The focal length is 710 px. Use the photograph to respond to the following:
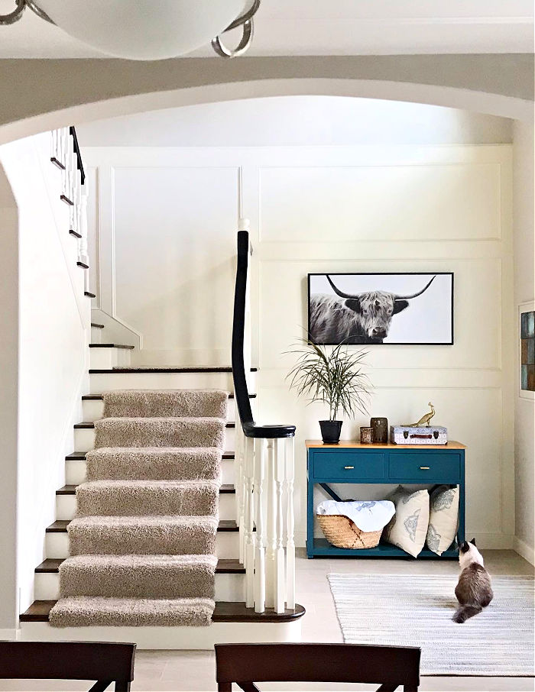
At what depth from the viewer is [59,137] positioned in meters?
4.12

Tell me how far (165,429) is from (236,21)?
10.7 ft

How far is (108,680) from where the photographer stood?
1.45m

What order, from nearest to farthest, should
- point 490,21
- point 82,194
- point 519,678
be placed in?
point 490,21
point 519,678
point 82,194

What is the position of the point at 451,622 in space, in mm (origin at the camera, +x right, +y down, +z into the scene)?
(958, 1444, 3703)

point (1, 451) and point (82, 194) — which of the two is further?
point (82, 194)

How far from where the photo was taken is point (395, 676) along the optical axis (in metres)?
1.43

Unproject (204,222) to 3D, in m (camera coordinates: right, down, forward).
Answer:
(-0.49, -0.95, 5.49)

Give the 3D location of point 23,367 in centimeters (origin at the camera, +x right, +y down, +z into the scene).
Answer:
(-120, 10, 350)

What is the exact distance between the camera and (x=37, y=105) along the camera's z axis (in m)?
2.43

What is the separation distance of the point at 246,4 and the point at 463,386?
452 cm

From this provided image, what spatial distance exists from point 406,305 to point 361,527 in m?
1.66

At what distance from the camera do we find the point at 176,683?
3.03 m

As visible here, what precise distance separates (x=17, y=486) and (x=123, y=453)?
2.34ft

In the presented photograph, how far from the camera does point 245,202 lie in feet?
17.9

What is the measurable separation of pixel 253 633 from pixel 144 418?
5.04ft

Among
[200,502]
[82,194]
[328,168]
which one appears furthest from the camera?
[328,168]

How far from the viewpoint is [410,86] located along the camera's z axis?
2451mm

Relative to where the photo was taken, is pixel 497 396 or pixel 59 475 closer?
pixel 59 475

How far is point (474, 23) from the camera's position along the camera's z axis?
221 cm

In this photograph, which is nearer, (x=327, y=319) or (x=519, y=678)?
(x=519, y=678)

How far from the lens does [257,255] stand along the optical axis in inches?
212

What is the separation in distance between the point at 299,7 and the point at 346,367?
3318mm
